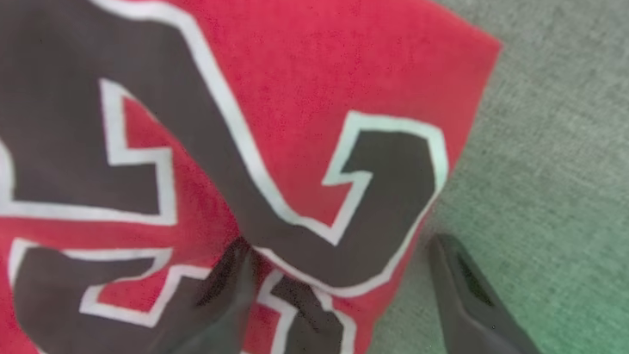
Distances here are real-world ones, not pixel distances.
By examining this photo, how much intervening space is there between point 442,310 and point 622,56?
0.068 meters

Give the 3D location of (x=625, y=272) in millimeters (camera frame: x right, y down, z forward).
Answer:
(68, 21, 88)

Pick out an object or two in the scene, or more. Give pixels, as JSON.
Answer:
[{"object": "garment", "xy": [299, 20]}]

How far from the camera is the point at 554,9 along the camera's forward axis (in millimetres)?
90

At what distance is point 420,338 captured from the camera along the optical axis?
0.325 feet

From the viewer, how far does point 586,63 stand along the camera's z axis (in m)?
0.089

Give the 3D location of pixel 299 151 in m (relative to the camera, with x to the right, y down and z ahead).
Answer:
(-0.003, -0.005, 0.088)

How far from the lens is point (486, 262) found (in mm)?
94

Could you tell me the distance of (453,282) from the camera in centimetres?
8.5

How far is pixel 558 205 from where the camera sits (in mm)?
90

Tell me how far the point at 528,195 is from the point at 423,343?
1.66 inches

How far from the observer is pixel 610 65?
0.289ft

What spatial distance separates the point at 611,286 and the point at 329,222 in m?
0.063

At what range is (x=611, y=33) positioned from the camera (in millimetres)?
88

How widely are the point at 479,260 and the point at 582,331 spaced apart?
0.027 metres
